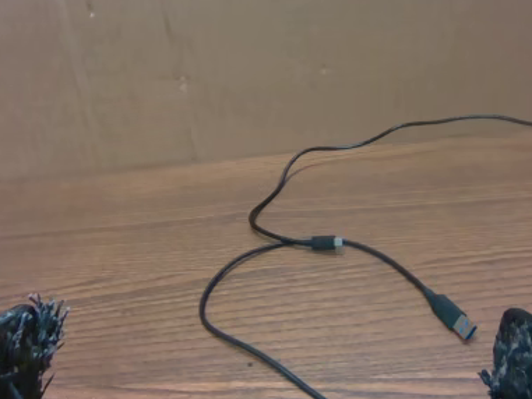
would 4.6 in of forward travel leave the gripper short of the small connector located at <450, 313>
Yep
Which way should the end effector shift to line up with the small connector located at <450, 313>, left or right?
right
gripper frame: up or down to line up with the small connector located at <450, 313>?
Down
